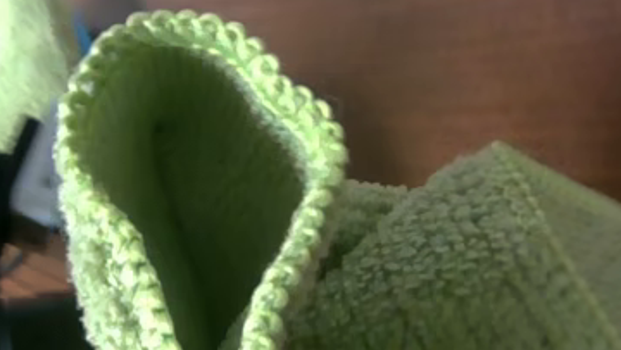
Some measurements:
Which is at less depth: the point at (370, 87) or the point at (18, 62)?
The point at (370, 87)

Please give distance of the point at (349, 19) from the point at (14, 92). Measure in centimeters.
18.7 cm

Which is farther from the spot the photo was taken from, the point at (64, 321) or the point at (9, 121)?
The point at (9, 121)

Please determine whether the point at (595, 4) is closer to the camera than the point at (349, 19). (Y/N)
Y

